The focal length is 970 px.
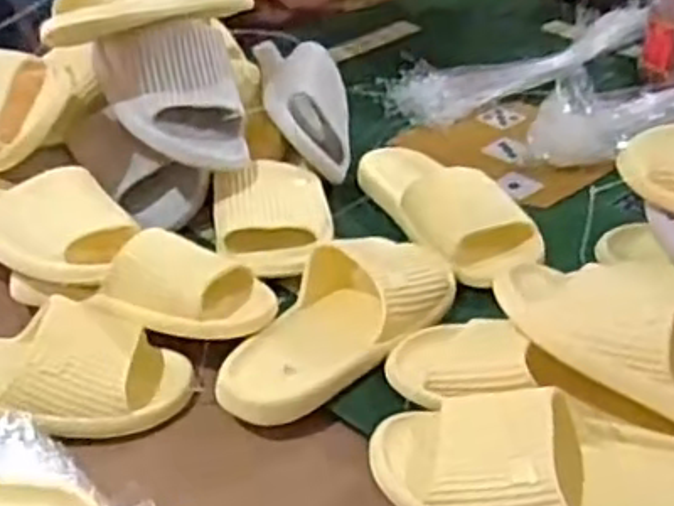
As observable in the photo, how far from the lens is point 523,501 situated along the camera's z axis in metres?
0.59

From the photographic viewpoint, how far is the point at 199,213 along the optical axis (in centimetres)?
92.8

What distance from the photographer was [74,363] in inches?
27.87

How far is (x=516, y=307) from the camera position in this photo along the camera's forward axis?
68.6 centimetres

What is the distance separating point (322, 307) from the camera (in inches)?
31.32

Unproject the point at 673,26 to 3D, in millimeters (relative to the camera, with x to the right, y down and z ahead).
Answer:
(385, -254, 1149)

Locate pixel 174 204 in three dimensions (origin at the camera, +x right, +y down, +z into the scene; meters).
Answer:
(-0.156, -0.042, 0.930)

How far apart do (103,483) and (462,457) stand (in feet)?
0.85

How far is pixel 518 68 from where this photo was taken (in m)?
1.18

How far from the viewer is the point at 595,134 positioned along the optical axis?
1009 mm

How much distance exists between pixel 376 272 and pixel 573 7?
822 millimetres

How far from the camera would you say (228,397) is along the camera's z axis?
70.3 cm

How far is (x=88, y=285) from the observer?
787 mm

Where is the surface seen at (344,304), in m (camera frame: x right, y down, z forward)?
(0.006, 0.045, 0.802)

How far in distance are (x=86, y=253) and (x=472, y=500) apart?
381mm
